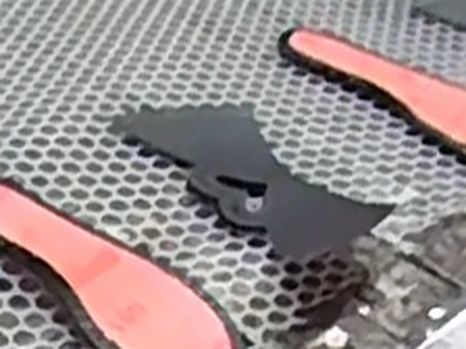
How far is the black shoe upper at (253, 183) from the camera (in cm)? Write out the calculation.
Opposite edges: (140, 109), (347, 246)
Physical size ≈ 16.4 cm
Size in pixels = √((347 − 140)² + (246 − 109)²) = 248 px
Focal length ≈ 1170 px
Distance = focal length × physical size / size in pixels = 1170 × 16.4 / 248 = 77.4 cm
